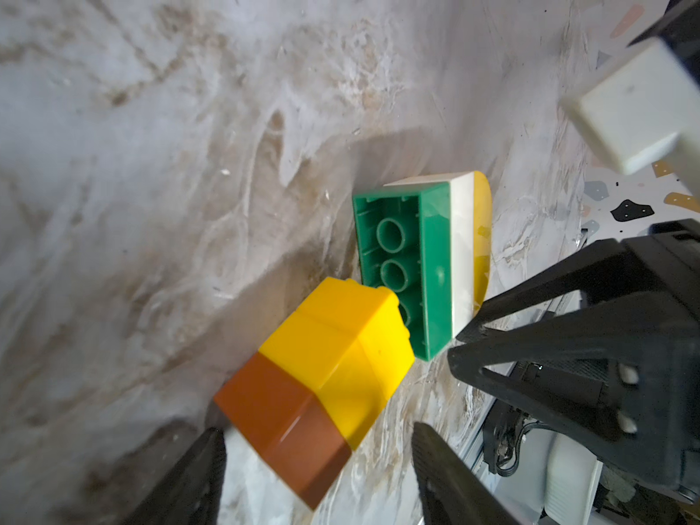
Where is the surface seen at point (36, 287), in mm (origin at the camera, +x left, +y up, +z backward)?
(68, -5, -57)

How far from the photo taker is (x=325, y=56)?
10.6 centimetres

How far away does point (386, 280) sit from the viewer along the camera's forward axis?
0.12 m

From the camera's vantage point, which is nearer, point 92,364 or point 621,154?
point 92,364

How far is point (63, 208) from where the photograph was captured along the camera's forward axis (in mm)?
59

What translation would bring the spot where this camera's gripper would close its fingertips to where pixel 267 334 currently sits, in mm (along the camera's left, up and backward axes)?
(19, 30, -8)

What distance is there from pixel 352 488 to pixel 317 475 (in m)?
0.09

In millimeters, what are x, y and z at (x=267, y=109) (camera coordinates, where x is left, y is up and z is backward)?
(27, 45, -92)

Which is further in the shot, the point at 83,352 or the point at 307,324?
the point at 307,324

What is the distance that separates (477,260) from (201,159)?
0.12 metres

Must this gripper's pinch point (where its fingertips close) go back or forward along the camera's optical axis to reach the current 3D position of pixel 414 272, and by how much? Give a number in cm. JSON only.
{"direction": "forward", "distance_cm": 2.2}

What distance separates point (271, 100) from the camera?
0.305 feet

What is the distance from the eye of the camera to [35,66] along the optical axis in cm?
5.4

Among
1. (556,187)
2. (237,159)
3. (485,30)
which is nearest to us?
(237,159)

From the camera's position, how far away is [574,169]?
1.317 ft

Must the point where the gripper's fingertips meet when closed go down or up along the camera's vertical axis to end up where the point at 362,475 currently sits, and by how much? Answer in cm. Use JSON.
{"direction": "down", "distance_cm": 5.3}

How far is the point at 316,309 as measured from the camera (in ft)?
0.34

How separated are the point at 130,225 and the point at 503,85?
0.24 metres

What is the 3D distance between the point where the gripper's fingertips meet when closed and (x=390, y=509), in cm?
13.1

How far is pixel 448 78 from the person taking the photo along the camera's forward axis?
6.52 inches

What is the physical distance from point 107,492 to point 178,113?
0.10 m

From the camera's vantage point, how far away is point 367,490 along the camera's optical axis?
0.527 feet

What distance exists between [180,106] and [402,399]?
0.557ft

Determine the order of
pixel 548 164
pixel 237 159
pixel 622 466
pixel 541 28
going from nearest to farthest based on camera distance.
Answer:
pixel 237 159 → pixel 622 466 → pixel 541 28 → pixel 548 164

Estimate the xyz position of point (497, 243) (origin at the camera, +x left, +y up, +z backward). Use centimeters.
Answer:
(-11.4, 1.3, -24.8)

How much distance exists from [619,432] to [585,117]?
0.365 feet

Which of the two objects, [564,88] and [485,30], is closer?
[485,30]
